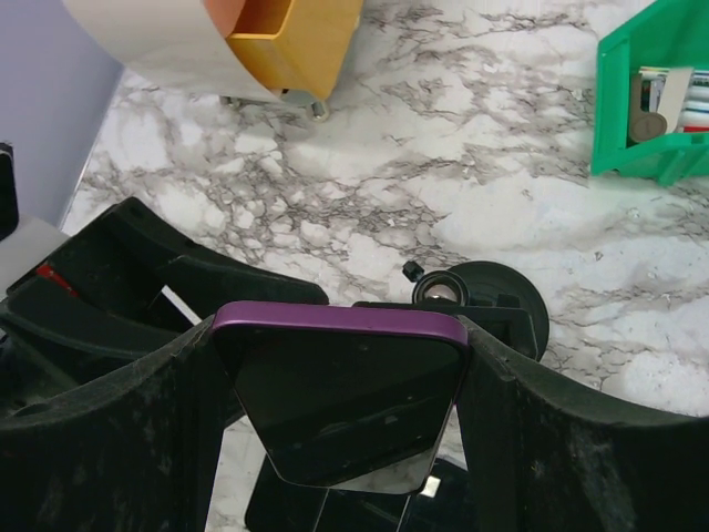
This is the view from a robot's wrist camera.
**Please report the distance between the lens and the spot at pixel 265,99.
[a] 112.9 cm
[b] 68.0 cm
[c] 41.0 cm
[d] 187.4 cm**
[c] 41.0 cm

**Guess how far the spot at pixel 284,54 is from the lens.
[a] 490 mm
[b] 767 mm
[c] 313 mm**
[c] 313 mm

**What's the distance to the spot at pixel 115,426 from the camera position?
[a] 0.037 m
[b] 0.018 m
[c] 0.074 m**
[c] 0.074 m

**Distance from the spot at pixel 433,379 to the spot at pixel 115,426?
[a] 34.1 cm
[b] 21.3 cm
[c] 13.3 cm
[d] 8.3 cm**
[d] 8.3 cm

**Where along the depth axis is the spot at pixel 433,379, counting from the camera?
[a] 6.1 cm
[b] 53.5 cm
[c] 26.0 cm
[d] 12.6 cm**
[d] 12.6 cm

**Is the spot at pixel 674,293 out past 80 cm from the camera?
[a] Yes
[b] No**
[b] No

